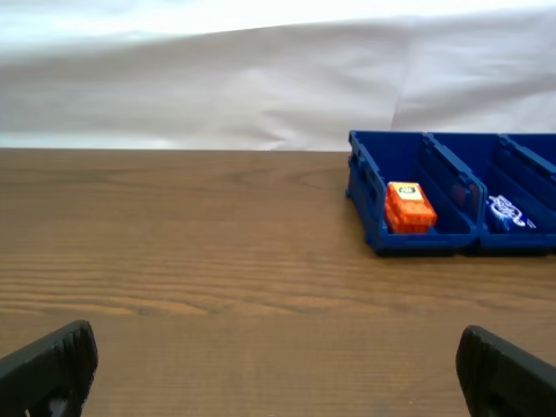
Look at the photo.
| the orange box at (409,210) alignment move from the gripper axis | 0.127 m to the right and 0.100 m down |
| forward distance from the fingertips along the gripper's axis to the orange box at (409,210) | 0.284 m |
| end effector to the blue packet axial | 0.289 m |
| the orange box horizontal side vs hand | right |
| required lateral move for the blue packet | right |
